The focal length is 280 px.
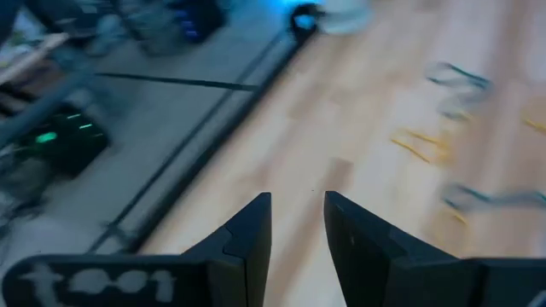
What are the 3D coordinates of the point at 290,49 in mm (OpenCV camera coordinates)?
(33, -224, 579)

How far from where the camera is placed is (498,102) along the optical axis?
1.092 ft

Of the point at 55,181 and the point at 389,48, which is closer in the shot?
the point at 389,48

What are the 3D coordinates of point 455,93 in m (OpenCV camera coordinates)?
(0.242, -0.085, 0.367)

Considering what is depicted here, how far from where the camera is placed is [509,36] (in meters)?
0.40

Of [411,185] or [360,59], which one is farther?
[360,59]

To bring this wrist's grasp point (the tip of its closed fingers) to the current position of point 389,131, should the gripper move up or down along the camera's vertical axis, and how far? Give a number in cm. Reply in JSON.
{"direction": "up", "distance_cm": 5.2}

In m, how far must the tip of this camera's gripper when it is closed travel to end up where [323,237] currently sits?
0.21

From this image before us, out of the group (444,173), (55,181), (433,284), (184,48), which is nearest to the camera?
(433,284)

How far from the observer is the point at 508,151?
0.29 m

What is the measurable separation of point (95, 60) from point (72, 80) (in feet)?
8.22

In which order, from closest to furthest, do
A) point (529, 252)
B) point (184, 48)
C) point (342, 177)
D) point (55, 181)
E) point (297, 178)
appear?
1. point (529, 252)
2. point (342, 177)
3. point (297, 178)
4. point (55, 181)
5. point (184, 48)

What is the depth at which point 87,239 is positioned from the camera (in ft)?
5.71

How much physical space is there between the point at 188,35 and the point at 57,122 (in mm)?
1665

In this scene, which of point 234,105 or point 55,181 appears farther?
point 55,181

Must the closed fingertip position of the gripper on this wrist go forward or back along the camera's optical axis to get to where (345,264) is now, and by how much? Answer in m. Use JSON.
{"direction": "back", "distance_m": 0.026}

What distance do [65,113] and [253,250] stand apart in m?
2.67

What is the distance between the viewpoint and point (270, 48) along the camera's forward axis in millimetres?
2456

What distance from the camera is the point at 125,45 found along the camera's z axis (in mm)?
4259

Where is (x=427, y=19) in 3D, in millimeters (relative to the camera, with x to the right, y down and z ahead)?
(278, -249, 496)

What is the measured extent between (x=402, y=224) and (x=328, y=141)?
0.508 ft

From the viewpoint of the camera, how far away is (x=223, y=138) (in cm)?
47.5

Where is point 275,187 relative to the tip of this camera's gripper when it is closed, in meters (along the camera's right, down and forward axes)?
(-0.010, 0.023, 0.269)

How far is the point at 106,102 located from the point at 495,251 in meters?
3.33

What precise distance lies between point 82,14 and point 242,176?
5.13 m

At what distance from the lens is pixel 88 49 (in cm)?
419.3

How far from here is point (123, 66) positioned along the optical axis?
3.65 m
